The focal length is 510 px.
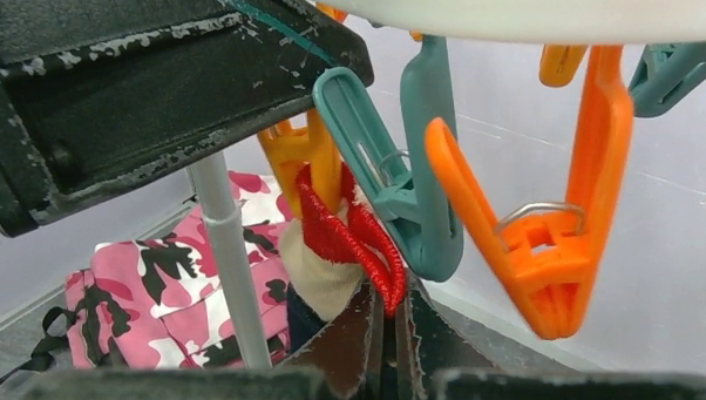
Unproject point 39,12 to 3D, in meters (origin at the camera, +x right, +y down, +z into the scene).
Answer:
(-0.054, -0.032, 0.093)

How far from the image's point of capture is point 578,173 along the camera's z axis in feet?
0.284

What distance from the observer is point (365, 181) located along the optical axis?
0.377 ft

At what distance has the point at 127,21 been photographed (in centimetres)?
10.0

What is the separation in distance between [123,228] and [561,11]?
2.693 ft

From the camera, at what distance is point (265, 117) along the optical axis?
116 millimetres

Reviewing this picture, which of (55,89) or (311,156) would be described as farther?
(311,156)

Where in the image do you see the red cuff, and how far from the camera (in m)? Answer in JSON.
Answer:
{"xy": [366, 244], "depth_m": 0.138}

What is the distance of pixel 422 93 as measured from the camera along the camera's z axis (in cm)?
9.0

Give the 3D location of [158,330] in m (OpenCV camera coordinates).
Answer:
(-0.206, 0.139, 0.554)

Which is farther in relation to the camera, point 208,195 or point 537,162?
point 537,162

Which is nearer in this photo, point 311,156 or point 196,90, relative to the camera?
point 196,90

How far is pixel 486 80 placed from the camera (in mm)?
472

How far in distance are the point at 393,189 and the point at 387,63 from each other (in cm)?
44.5

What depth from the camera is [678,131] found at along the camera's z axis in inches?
15.14

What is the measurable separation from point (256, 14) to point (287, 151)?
0.138 feet

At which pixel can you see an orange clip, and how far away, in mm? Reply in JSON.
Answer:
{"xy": [303, 161], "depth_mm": 145}

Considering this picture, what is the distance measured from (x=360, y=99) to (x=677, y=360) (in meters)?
0.521

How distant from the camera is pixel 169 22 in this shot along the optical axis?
0.104 m
